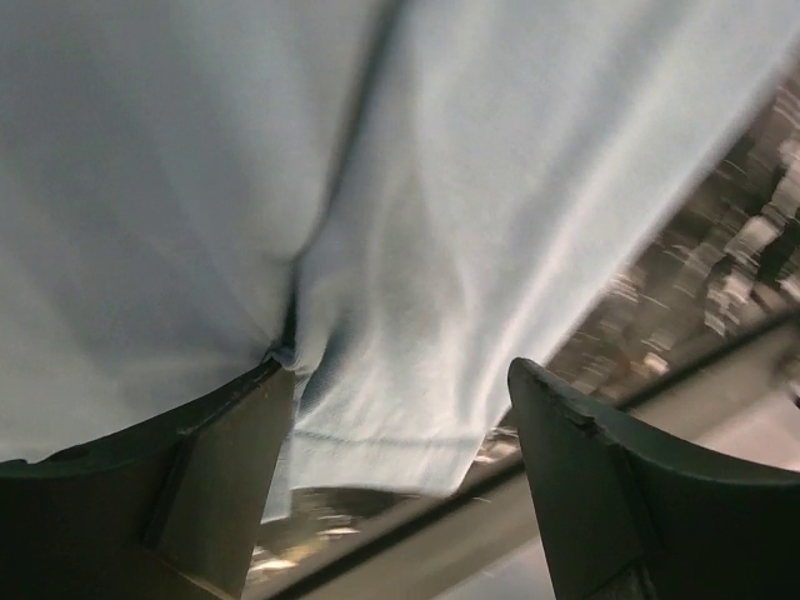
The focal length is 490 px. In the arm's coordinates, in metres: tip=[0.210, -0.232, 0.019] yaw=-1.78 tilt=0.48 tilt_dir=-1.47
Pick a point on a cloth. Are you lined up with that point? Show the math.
Cloth: at (193, 184)
Where the gripper would land: (379, 342)
Gap right in the image ≈ -0.041 m
Gap up in the image ≈ 0.063 m
Image right, in the arm's axes = (cos(yaw), sin(yaw)) = (cos(-1.78), sin(-1.78)) = (-0.208, -0.978)
Image up, in the arm's axes = (-sin(yaw), cos(yaw)) = (0.978, -0.208)
Move = gap right × image right + gap up × image up = -0.041 × (-0.208, -0.978) + 0.063 × (0.978, -0.208) = (0.070, 0.027) m
New position = tip + move = (0.210, -0.232) + (0.070, 0.027) = (0.280, -0.205) m
Distance to move = √(0.070² + 0.027²) = 0.075 m
Lined up (within 0.02 m)? 0.075 ≥ 0.02, so no
